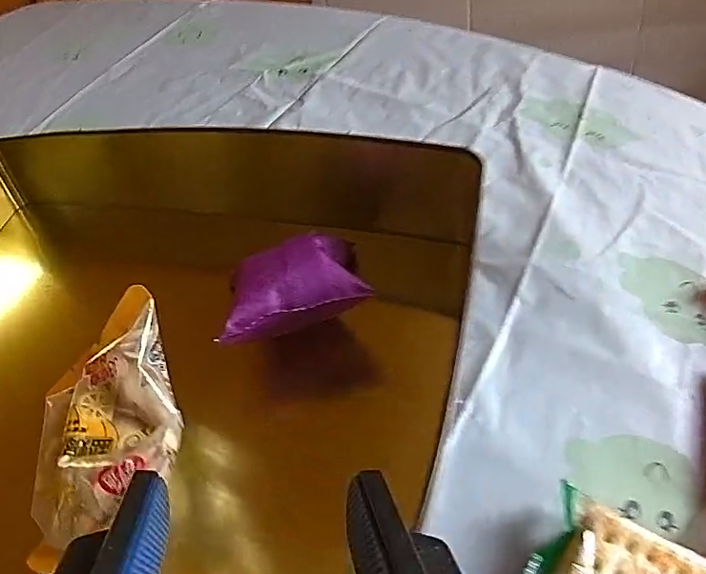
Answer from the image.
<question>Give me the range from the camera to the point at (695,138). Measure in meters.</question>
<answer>I'd say 0.311 m.</answer>
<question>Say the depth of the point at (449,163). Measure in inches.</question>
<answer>Somewhere near 8.9 in.</answer>
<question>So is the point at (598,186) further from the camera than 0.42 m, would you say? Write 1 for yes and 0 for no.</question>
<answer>0</answer>
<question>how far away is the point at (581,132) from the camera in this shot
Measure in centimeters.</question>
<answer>Maybe 31.2 cm.</answer>
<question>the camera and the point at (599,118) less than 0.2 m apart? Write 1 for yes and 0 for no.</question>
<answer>0</answer>
